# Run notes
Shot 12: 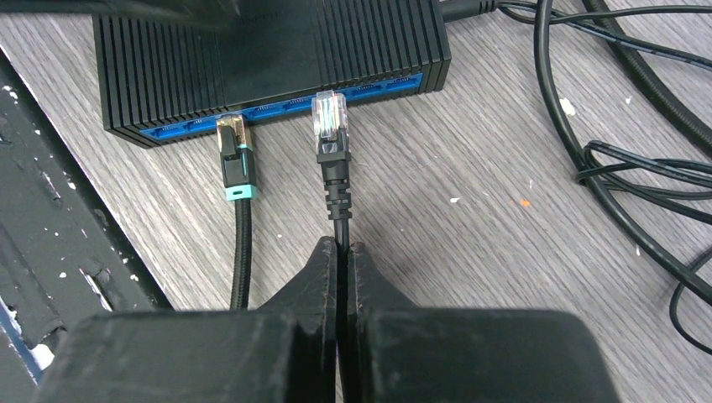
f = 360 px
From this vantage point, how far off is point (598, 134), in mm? Approximately 154 millimetres
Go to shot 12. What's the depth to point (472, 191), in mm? Approximately 156 millimetres
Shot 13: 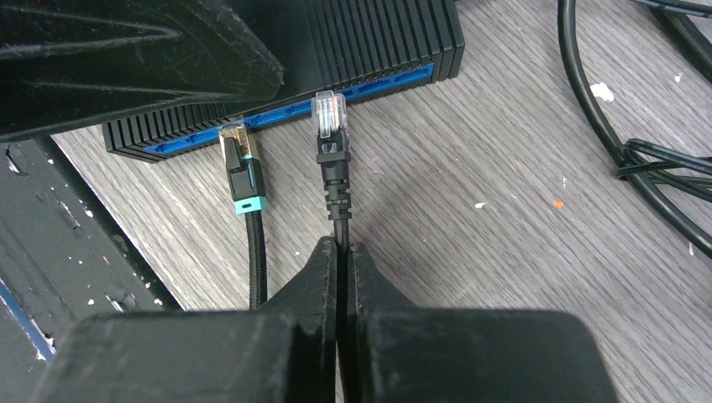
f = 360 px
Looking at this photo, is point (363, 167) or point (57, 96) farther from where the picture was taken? Point (363, 167)
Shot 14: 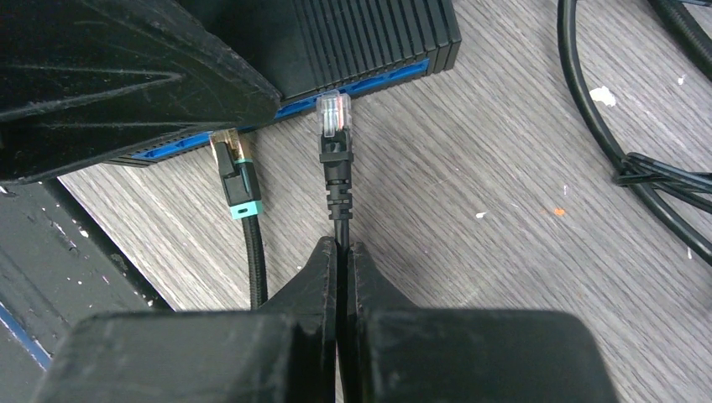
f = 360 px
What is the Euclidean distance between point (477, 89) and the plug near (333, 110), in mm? Approximately 58 millimetres
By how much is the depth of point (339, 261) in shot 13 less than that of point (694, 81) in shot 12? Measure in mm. 33 millimetres
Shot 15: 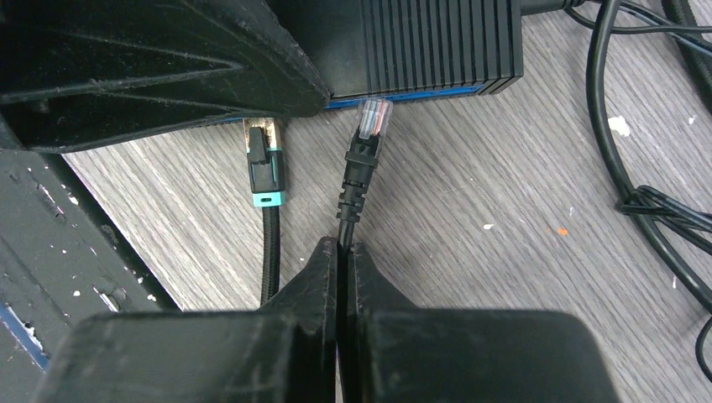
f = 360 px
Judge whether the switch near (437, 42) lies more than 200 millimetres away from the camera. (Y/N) N
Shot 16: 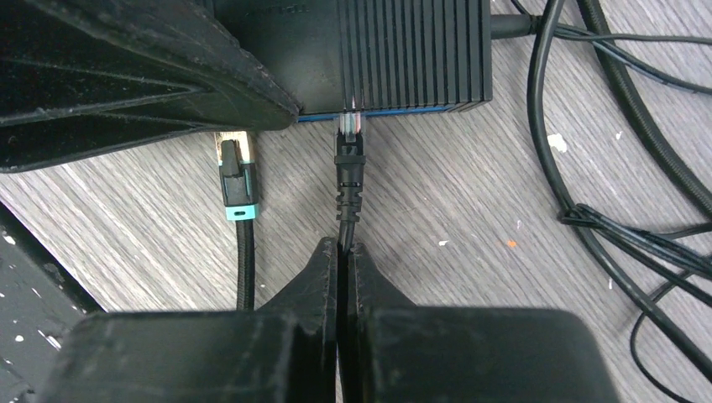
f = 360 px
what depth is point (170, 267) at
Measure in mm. Approximately 149 millimetres
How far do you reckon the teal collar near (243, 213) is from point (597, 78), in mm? Approximately 154 millimetres
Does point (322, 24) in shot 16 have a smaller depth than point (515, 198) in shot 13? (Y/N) Y
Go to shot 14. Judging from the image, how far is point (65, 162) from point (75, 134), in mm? Approximately 8 millimetres
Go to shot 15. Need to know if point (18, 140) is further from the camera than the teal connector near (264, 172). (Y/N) N
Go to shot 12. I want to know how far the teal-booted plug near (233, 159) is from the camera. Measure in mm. Approximately 149 millimetres
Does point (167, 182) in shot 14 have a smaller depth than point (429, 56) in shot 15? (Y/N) N
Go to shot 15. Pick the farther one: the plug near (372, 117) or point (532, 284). Point (532, 284)
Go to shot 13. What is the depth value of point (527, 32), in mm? Approximately 143 millimetres
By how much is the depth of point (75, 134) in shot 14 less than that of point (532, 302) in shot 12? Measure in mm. 54 millimetres
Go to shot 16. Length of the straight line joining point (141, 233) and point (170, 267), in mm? Approximately 18 millimetres
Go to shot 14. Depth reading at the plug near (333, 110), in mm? Approximately 127 millimetres
